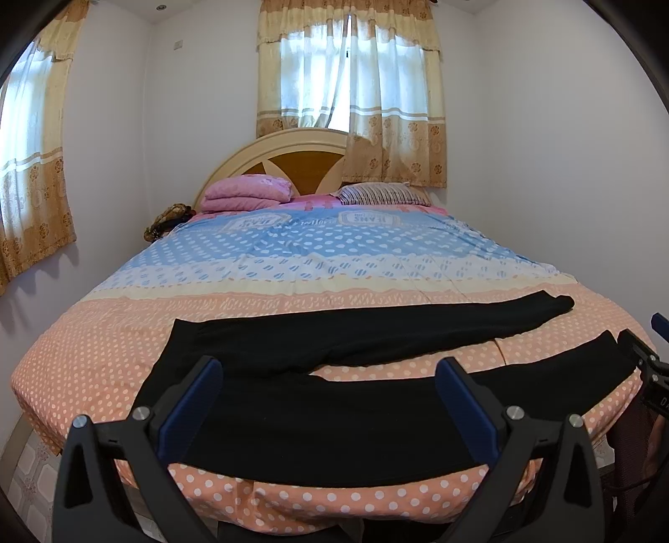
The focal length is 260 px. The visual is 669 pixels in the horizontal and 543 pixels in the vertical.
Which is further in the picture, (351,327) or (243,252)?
(243,252)

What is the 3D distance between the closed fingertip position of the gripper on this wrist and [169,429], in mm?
87

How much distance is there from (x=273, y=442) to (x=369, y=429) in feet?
0.358

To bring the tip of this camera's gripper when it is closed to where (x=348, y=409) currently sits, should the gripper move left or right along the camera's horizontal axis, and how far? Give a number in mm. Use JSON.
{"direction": "right", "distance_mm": 26}

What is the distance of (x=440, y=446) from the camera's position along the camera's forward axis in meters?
0.226

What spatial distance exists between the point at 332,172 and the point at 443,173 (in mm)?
930

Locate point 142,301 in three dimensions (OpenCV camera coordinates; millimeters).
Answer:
(-477, 42, 538)

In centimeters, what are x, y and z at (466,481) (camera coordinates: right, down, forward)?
(15.4, 21.7, 18.7)

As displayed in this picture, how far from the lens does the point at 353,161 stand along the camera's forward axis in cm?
174.3

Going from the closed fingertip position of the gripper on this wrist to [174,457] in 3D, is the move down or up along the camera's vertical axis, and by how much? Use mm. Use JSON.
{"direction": "down", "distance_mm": 22}

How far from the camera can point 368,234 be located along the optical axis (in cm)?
94.9

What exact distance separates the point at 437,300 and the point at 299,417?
1.279ft

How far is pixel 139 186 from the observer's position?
65.31 inches

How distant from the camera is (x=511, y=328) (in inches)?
14.37

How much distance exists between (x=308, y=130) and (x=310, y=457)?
1.958m

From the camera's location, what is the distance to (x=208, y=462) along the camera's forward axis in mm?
215

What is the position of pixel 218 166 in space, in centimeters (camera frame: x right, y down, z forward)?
(-86.0, -94.3, 175.4)

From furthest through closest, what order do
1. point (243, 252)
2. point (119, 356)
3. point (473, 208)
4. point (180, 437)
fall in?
point (473, 208) → point (243, 252) → point (119, 356) → point (180, 437)

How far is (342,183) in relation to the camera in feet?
6.029

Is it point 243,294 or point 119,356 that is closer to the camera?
point 119,356

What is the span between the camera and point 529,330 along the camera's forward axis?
36.5cm

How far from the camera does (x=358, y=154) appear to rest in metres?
1.716

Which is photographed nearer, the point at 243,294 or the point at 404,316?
the point at 404,316

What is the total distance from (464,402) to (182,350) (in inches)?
16.69

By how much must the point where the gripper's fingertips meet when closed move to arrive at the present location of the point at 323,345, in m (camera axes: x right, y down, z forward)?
(-0.004, 0.054, 0.241)

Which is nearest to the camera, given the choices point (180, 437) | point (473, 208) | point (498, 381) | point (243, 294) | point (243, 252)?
point (180, 437)

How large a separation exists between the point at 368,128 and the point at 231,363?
73.52 inches
